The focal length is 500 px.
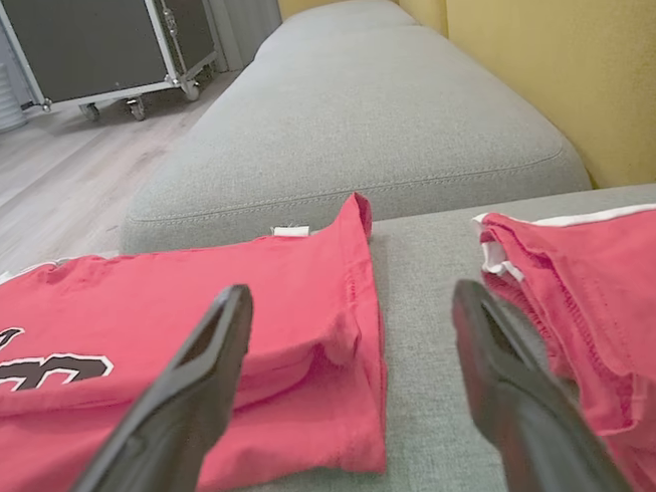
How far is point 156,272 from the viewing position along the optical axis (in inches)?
13.87

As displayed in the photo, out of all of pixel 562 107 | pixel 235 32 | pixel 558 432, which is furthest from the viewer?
pixel 235 32

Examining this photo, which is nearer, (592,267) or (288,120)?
(592,267)

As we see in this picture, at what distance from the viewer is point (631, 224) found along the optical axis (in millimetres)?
243

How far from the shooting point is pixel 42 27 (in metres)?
2.39

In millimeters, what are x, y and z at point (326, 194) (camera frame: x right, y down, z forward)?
(-1, -56, 543)

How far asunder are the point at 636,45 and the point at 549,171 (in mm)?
142

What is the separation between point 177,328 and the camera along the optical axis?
10.88 inches

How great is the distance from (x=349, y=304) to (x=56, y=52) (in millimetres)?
2734

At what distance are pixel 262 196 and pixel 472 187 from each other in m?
0.23

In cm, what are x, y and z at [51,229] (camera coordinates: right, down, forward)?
(-83.7, -5.0, 152.0)

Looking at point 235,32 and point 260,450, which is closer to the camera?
point 260,450

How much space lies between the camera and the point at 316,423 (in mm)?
197

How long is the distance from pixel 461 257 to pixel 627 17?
1.167ft

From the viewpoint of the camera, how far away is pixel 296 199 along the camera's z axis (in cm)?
54.6

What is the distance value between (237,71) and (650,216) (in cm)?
347.9

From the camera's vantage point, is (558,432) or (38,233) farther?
(38,233)

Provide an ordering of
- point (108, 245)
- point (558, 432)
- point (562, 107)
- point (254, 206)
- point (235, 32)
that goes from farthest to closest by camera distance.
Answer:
point (235, 32) > point (108, 245) > point (562, 107) > point (254, 206) > point (558, 432)

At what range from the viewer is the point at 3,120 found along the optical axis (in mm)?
2991

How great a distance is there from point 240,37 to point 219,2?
25.0 cm

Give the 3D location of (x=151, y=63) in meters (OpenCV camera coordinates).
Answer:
(-0.864, -0.892, 2.463)

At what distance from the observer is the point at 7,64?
10.729 ft

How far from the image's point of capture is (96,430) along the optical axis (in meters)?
0.21
